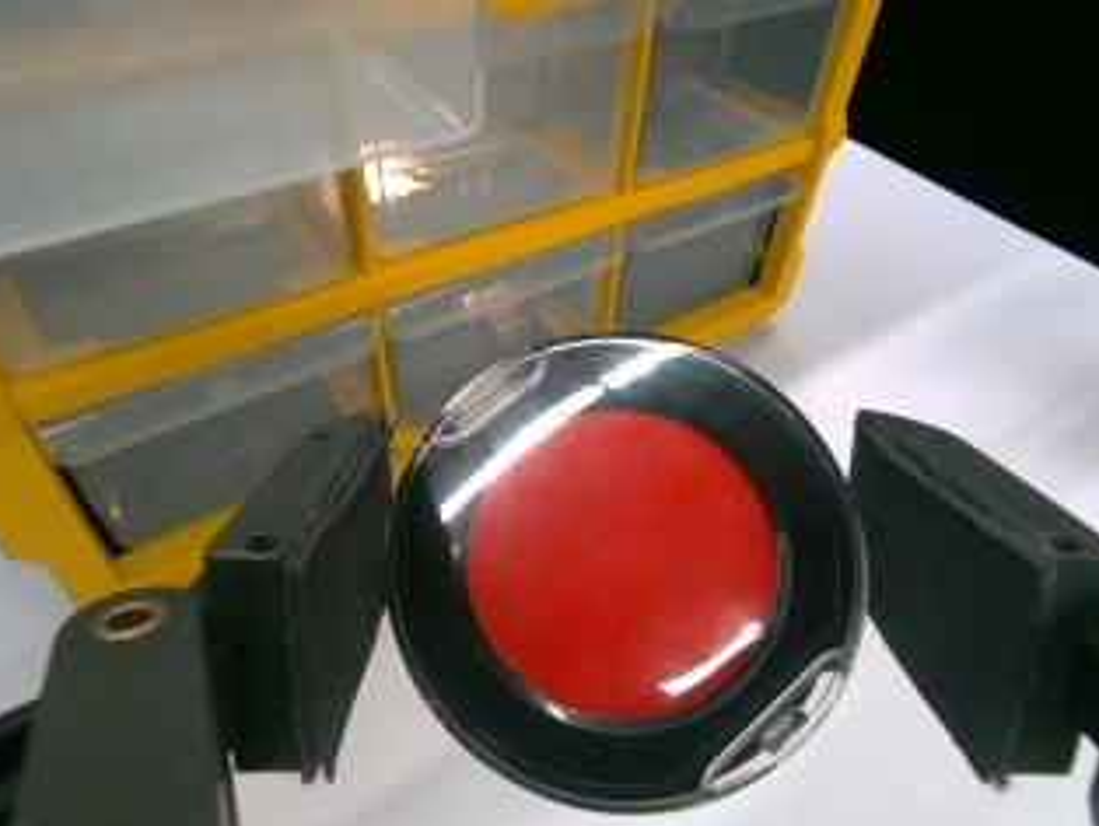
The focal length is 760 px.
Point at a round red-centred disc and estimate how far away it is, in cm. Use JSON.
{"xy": [617, 537], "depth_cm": 8.4}
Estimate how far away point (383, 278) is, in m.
0.282
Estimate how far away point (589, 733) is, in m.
0.077
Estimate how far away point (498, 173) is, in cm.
29.2
